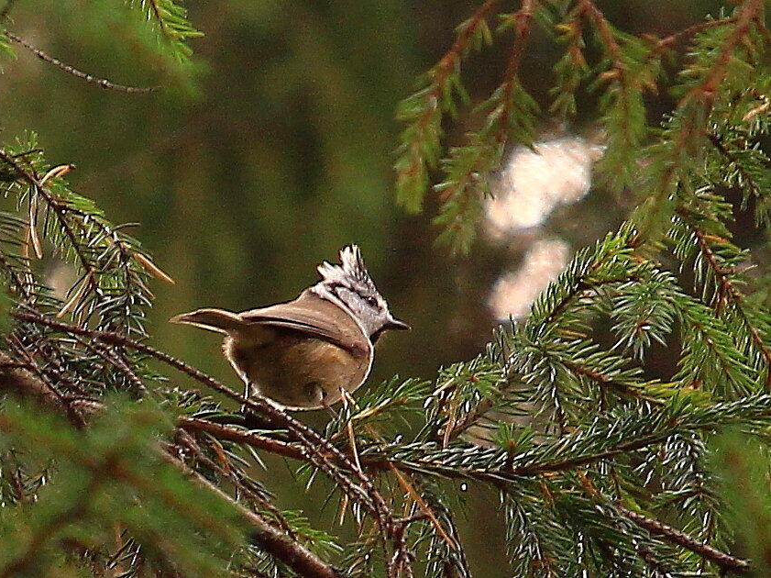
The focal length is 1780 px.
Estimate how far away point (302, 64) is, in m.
1.147
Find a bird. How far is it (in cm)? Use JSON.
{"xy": [307, 337], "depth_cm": 87.1}
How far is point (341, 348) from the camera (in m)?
0.887
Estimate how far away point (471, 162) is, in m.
0.609
